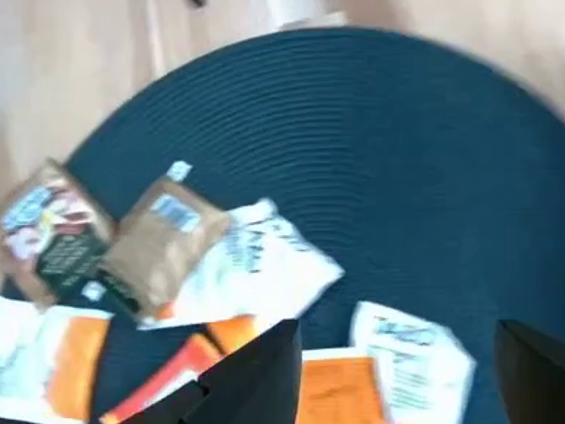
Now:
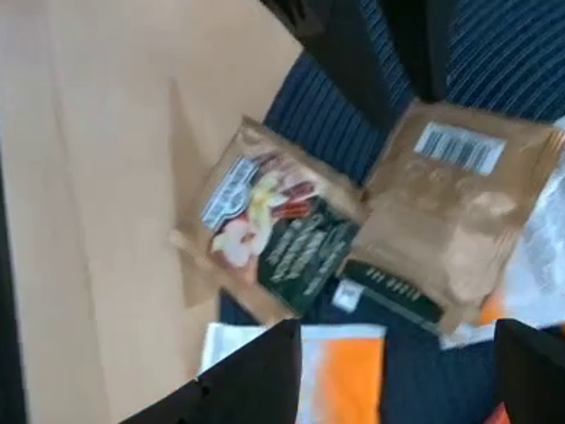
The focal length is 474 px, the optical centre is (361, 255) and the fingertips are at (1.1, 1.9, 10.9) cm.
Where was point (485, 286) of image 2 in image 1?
[167, 297]
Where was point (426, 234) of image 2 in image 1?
[144, 260]
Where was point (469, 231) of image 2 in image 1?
[167, 263]
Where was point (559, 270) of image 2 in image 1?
[208, 293]
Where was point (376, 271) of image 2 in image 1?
[111, 278]
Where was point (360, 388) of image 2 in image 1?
[87, 349]
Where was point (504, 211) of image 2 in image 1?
[187, 255]
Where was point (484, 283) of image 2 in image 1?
[166, 295]
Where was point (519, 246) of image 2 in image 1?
[190, 276]
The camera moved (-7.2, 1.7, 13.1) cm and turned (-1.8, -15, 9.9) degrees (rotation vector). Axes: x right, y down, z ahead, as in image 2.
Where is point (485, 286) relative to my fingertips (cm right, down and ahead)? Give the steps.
Same point in image 1: (167, 297)
Lens distortion: small
Corrected for the turn = (167, 297) rotated by (1.8, 15, -9.9) degrees = (308, 300)
Parallax in x = 308 - 485 = -177 px
Pixels from centre = 308 - 361 = -53 px
Depth = (focal length · move right - pixels from centre · move ahead) / parallax = (474 · (-7.2) - (-53) · 13.1) / (-177) = (-3412.8 - (-694.3)) / (-177) = -2718.5 / (-177) = 15.4 cm
Right of the camera = (x - centre x) · depth / focal length = (485 - 361) · 15.4 / 474 = 4.0 cm
Down from the camera = (y - centre y) · depth / focal length = (286 - 255) · 15.4 / 474 = 1.0 cm
Offset = (right, down, depth) - fingertips = (4.0, 1.0, 15.4) - (1.1, 1.9, 10.9) = (2.9, -0.9, 4.5) cm
Would closing now pinch that exact spot? no
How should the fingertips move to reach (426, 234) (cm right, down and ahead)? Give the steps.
Same point in image 1: (144, 260)
Lens distortion: small
Corrected for the turn = (144, 260) rotated by (1.8, 15, -9.9) degrees = (283, 269)
Parallax in x = 283 - 426 = -143 px
Pixels from centre = 283 - 361 = -78 px
Depth = (focal length · move right - pixels from centre · move ahead) / parallax = (474 · (-7.2) - (-78) · 13.1) / (-143) = (-3412.8 - (-1021.8)) / (-143) = -2391 / (-143) = 16.7 cm
Right of the camera = (x - centre x) · depth / focal length = (426 - 361) · 16.7 / 474 = 2.3 cm
Down from the camera = (y - centre y) · depth / focal length = (234 - 255) · 16.7 / 474 = -0.7 cm
Offset = (right, down, depth) - fingertips = (2.3, -0.7, 16.7) - (1.1, 1.9, 10.9) = (1.2, -2.6, 5.8) cm
Would closing now pinch that exact spot? no
